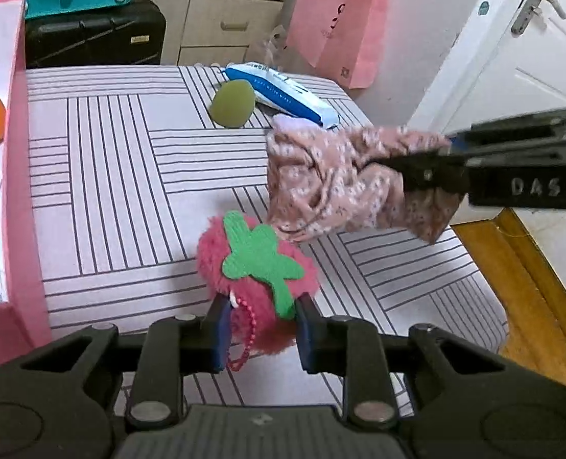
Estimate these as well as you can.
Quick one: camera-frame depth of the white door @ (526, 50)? 0.782 m from the camera.
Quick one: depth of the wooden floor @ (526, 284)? 1.461 m from the camera.
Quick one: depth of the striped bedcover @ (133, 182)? 0.275 m from the camera.
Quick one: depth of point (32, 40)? 0.616 m from the camera.
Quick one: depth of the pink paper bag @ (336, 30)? 0.897 m from the camera.
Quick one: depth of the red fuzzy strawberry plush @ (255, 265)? 0.152 m from the camera.
